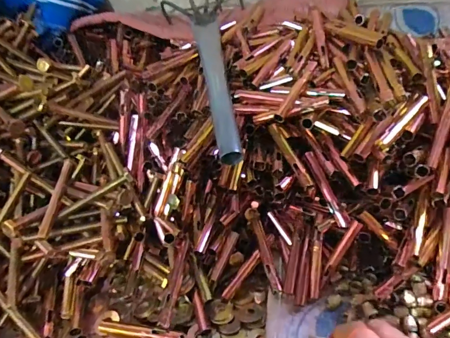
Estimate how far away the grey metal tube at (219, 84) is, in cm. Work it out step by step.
Edge pixels: (204, 25), (230, 164)
Physical span: about 15.4 cm
Apparent span = sqrt((230 - 204)^2 + (164 - 25)^2) = 141 px
Focal length: about 350 px
Depth = focal length * physical span / apparent span = 350 * 15.4 / 141 = 38.2 cm
